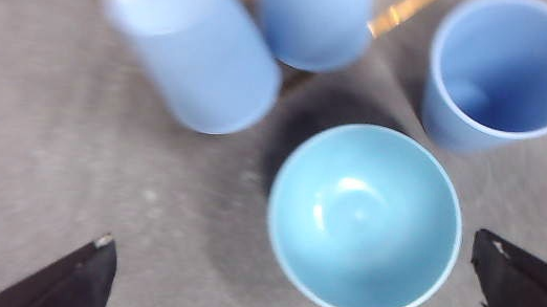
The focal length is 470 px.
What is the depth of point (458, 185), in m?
0.355
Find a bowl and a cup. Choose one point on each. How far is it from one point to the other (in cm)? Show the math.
Bowl: pixel (364, 216), depth ≈ 34.6 cm
Cup: pixel (205, 56), depth ≈ 26.6 cm
Gap across the image ≈ 14.4 cm
Depth gap = 34.6 − 26.6 = 8.0 cm
Straight-line distance = √(gap across the image² + depth gap²) = √(14.4² + 8.0²) = 16.5 cm
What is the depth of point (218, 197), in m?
0.369
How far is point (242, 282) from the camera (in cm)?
35.3
